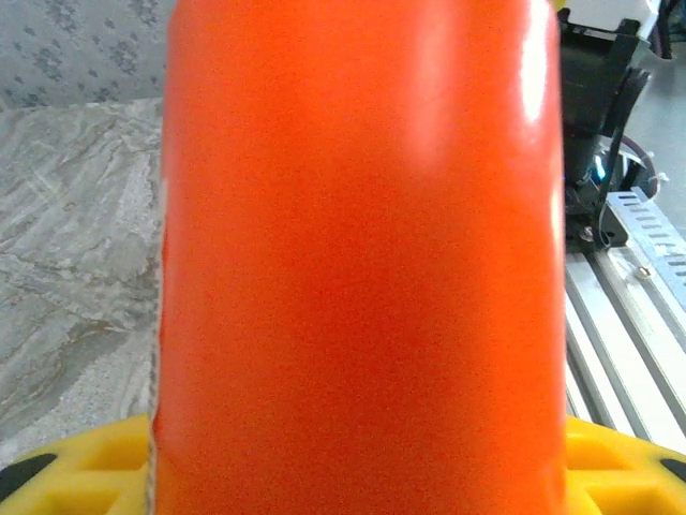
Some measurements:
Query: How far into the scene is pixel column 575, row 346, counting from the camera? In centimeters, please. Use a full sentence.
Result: The depth of pixel column 575, row 346 is 30.2 cm.
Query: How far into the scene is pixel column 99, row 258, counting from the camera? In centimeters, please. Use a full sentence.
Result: The depth of pixel column 99, row 258 is 39.1 cm.
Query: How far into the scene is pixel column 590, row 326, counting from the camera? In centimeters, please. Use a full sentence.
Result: The depth of pixel column 590, row 326 is 31.2 cm.
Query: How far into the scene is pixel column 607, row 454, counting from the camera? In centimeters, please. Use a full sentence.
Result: The depth of pixel column 607, row 454 is 6.4 cm.
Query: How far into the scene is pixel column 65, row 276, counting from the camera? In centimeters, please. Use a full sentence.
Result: The depth of pixel column 65, row 276 is 37.7 cm.
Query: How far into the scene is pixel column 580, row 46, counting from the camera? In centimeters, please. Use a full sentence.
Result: The depth of pixel column 580, row 46 is 30.2 cm.
